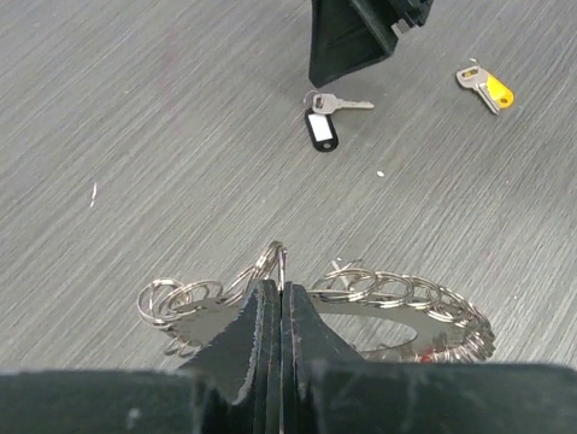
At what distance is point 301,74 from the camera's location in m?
0.436

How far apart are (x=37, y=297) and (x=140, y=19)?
301 millimetres

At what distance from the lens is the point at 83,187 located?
40.5cm

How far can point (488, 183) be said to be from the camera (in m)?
0.364

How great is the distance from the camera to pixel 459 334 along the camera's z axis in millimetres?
173

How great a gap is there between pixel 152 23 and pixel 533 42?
1.208ft

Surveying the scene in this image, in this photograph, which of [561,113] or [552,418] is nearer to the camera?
[552,418]

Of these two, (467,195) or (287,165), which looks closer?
(467,195)

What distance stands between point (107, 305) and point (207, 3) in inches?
12.85

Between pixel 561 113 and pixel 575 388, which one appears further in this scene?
pixel 561 113

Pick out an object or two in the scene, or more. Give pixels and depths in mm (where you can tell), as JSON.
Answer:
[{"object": "black-tagged key", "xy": [321, 121], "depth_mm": 406}, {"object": "keyring", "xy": [399, 295]}]

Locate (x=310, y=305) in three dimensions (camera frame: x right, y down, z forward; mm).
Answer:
(5, 22, 117)

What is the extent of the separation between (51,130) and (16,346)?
0.200 m

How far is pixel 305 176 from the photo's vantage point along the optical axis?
1.262 feet

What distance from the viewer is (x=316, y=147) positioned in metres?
0.394

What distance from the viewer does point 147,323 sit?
34.1 centimetres

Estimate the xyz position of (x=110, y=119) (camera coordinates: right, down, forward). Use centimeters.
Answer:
(-16.4, -8.9, 43.7)

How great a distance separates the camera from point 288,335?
0.095 metres
